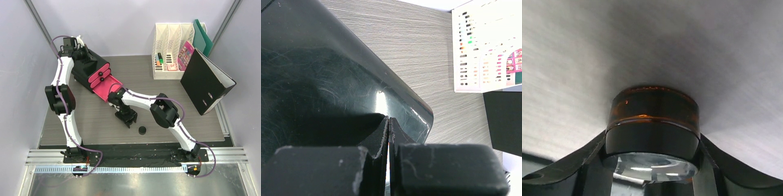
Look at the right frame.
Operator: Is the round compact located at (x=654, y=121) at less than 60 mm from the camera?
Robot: no
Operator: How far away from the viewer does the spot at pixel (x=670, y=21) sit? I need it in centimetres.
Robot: 7.6 cm
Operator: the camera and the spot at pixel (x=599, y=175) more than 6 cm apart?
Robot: yes
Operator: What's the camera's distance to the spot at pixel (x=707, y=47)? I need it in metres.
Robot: 0.085 m
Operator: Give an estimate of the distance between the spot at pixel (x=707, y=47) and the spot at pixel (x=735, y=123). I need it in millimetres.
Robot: 63 mm
